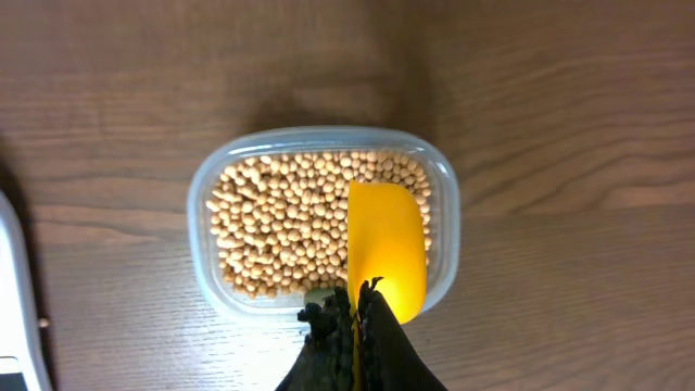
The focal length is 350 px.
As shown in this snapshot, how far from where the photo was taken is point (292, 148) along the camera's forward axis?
0.206m

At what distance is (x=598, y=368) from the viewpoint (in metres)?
0.321

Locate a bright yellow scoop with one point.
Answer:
[387, 244]

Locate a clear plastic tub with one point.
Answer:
(325, 141)

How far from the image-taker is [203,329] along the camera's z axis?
290 millimetres

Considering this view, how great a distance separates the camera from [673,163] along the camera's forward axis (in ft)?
0.969

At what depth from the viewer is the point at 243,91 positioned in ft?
0.860

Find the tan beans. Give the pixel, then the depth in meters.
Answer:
(281,227), 0.225 meters

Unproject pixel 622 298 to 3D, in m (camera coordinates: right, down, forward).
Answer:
(0.249, 0.093, 0.312)

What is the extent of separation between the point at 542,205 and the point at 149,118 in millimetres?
319

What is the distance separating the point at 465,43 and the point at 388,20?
62mm

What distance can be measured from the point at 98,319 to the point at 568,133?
41.2 cm

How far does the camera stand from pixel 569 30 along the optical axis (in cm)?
27.5

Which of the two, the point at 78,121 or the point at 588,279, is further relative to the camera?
the point at 588,279

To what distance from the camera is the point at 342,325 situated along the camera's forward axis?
0.078m

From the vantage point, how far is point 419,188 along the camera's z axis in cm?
22.8

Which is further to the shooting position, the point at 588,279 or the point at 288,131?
the point at 588,279

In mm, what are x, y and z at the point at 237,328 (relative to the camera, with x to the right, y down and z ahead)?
(-89, 112, 292)

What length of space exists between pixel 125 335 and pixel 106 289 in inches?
1.63

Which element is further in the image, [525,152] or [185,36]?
[525,152]
